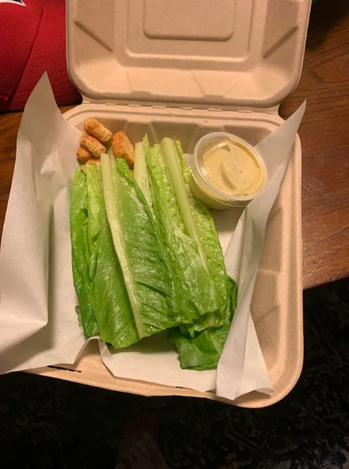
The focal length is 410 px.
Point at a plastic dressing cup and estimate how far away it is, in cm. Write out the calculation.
Pixel: (227, 171)
Edges: (197, 143), (254, 197)
Apparent size = √((254 − 197)² + (197 − 143)²) = 79 px
Physical size ≈ 7.2 cm
Distance = focal length × physical size ÷ apparent size = 410 × 7.2 ÷ 79 = 37.4 cm
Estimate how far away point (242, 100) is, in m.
0.372
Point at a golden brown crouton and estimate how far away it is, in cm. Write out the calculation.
Pixel: (123, 148)
Edges: (116, 133), (133, 168)
Apparent size = √((133 − 116)² + (168 − 133)²) = 39 px
Physical size ≈ 3.5 cm
Distance = focal length × physical size ÷ apparent size = 410 × 3.5 ÷ 39 = 36.8 cm
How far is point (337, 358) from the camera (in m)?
0.525
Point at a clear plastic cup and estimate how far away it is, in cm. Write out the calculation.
Pixel: (208, 184)
Edges: (219, 132), (224, 208)
Apparent size = √((224 − 219)² + (208 − 132)²) = 76 px
Physical size ≈ 7.0 cm
Distance = focal length × physical size ÷ apparent size = 410 × 7.0 ÷ 76 = 37.8 cm
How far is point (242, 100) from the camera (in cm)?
37.2
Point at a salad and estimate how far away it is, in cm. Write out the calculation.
Pixel: (146, 249)
Edges: (92, 118), (191, 368)
Apparent size = √((191 − 92)² + (368 − 118)²) = 269 px
Physical size ≈ 22.3 cm
Distance = focal length × physical size ÷ apparent size = 410 × 22.3 ÷ 269 = 34.0 cm
